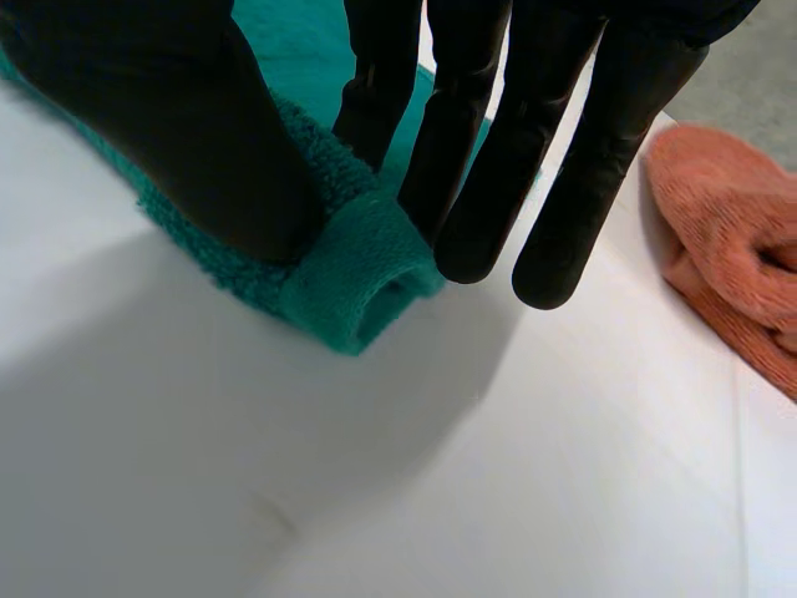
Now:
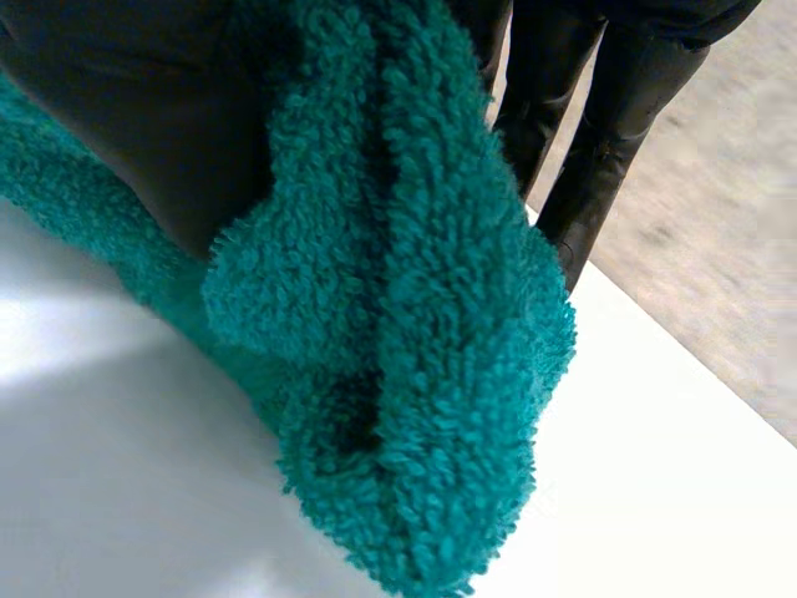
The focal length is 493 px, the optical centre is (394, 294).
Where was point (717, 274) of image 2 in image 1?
out of view
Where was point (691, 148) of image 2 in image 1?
out of view
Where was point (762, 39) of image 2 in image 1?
out of view
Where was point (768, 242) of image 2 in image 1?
out of view
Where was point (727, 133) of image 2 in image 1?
out of view
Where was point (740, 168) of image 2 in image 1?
out of view
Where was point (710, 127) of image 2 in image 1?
out of view
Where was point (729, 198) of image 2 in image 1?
out of view
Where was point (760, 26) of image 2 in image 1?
out of view
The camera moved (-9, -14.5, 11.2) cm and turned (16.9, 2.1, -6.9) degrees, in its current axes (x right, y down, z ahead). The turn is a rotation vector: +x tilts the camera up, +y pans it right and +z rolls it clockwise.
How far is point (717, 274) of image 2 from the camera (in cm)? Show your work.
Same point in image 1: out of view, so can't triangulate
Depth by eye ≈ 52.1 cm
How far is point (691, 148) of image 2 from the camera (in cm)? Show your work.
Same point in image 1: out of view, so can't triangulate
Depth by eye ≈ 51.6 cm
